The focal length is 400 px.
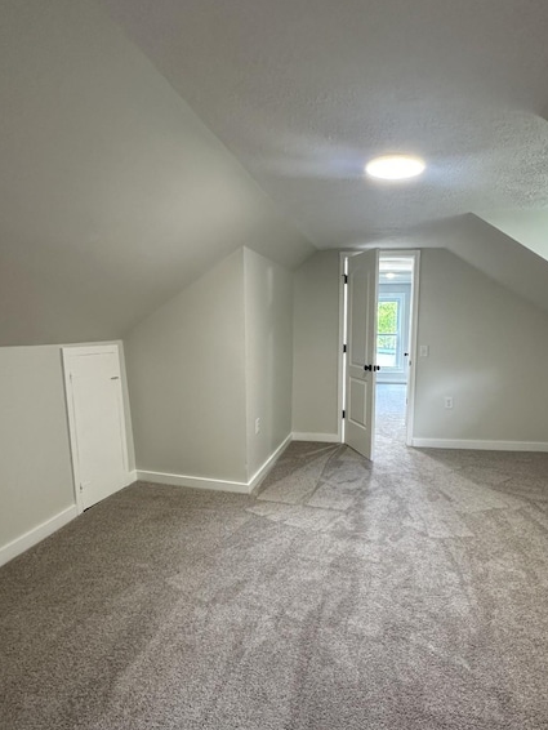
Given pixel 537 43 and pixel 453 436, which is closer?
pixel 537 43

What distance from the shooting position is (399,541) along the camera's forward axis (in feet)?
7.71

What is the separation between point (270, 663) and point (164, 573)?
2.80 ft

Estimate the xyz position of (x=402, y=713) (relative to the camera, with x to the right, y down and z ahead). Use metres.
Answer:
(0.46, 1.23, 1.27)

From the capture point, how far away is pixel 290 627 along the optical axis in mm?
1706

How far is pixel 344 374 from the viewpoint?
434cm

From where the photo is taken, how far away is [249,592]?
195 cm

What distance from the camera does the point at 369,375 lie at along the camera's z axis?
375 cm

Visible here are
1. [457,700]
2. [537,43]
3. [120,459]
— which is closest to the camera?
[537,43]

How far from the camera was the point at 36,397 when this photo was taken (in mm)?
2623

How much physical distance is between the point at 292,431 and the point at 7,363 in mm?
2803

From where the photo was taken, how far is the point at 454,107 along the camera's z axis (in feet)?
4.71

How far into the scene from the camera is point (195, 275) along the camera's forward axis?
3.05 metres

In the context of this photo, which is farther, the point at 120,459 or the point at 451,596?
the point at 120,459

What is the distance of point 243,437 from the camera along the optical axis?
3.11 meters

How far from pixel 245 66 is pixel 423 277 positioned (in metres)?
3.20

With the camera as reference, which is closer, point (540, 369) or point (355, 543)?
point (355, 543)

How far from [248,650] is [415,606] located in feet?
2.65

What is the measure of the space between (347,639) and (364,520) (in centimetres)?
105

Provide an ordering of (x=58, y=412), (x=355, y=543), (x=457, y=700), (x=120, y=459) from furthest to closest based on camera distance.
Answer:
(x=120, y=459) → (x=58, y=412) → (x=355, y=543) → (x=457, y=700)

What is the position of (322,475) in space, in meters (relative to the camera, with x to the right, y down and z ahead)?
(0.47, 1.00, 3.45)

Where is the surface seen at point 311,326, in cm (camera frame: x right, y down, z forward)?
(45, -38, 437)

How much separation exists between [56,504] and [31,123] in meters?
2.27
